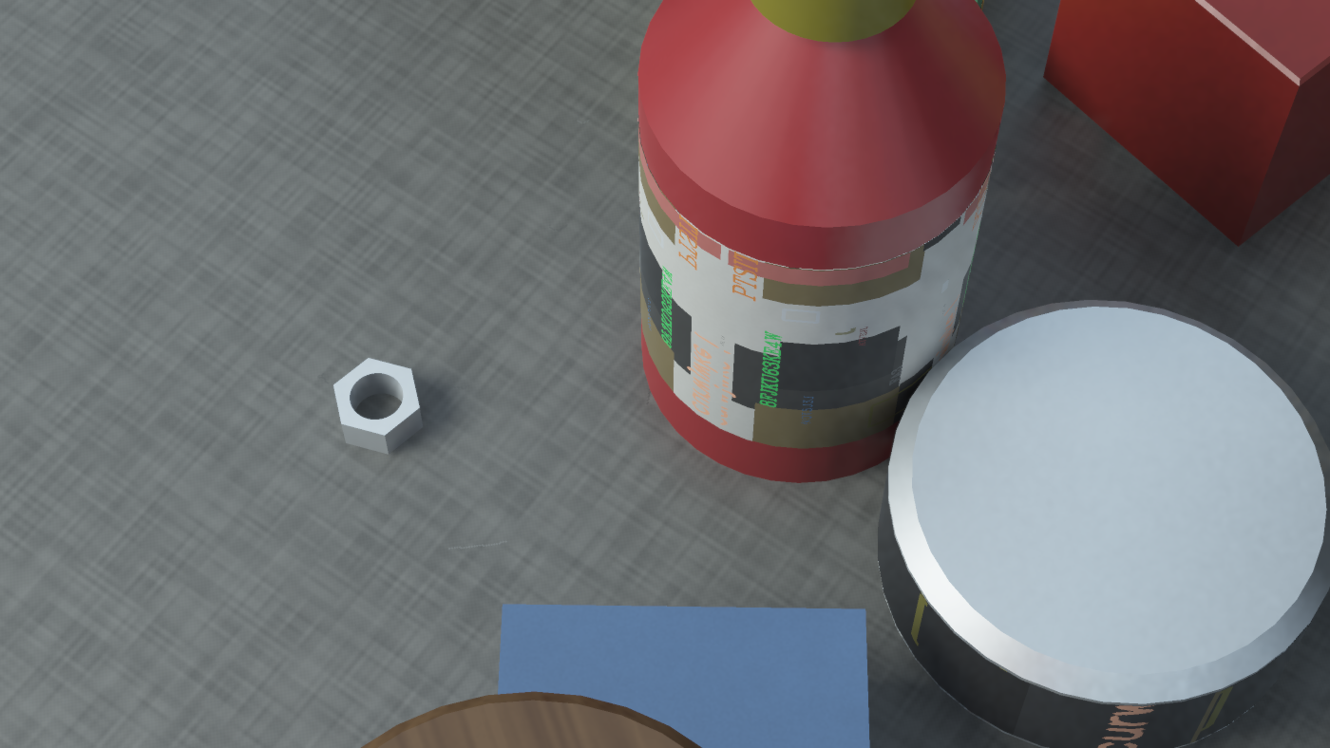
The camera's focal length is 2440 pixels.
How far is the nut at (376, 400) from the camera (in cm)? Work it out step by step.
Actual size ≈ 2.0 cm
Opposite edges: (368, 358), (388, 454)
Apparent size = √((388 - 368)² + (454 - 358)²) = 98 px
Distance = focal length × actual size / apparent size = 2440 × 2.0 / 98 = 49.8 cm
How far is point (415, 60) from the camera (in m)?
0.547
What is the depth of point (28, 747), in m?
0.466
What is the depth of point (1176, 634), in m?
0.440
